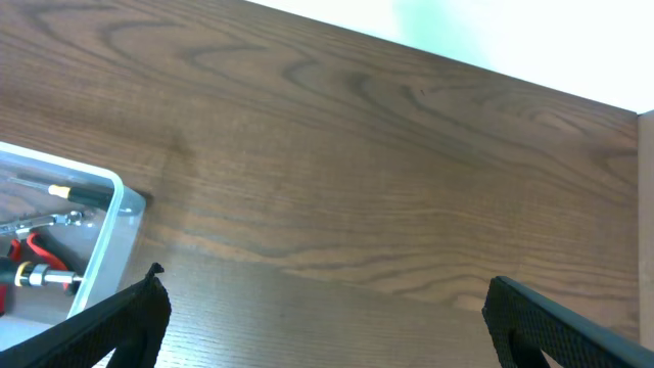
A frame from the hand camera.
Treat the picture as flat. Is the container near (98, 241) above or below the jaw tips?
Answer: above
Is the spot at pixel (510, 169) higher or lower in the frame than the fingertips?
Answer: higher
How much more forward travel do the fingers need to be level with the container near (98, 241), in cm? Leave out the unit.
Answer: 17.5
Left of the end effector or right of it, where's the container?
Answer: left
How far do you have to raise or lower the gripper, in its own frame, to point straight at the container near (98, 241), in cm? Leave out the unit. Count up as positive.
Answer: -10.1
